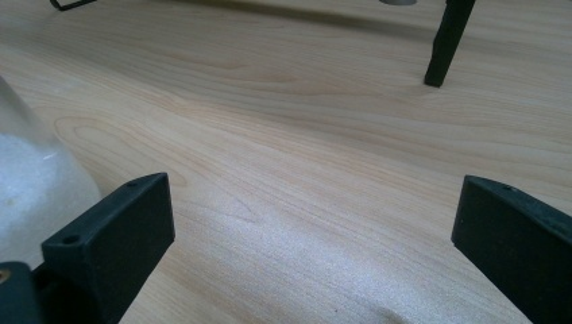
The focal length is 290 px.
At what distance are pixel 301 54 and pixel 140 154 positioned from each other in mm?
184

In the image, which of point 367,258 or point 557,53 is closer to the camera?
point 367,258

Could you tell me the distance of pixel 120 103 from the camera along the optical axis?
0.24 m

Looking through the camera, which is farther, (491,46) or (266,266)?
(491,46)

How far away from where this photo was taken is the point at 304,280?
132 mm

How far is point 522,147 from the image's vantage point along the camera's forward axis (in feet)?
0.63

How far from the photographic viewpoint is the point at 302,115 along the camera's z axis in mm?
222

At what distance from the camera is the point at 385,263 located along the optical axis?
0.450ft

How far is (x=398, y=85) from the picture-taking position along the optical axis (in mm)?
251

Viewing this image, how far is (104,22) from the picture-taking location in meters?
0.39

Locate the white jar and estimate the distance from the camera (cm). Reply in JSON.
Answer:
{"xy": [27, 182], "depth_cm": 11.4}

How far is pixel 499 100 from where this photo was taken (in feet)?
0.76

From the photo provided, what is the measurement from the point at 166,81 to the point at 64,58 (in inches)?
5.63

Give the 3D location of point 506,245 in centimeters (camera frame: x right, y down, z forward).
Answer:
(5.4, 2.0, 7.1)

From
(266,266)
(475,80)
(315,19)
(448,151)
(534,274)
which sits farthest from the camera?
(315,19)

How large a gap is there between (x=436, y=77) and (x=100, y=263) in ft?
0.86

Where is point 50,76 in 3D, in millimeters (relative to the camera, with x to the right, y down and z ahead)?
(-227, -82, 281)

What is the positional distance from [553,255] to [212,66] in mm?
273
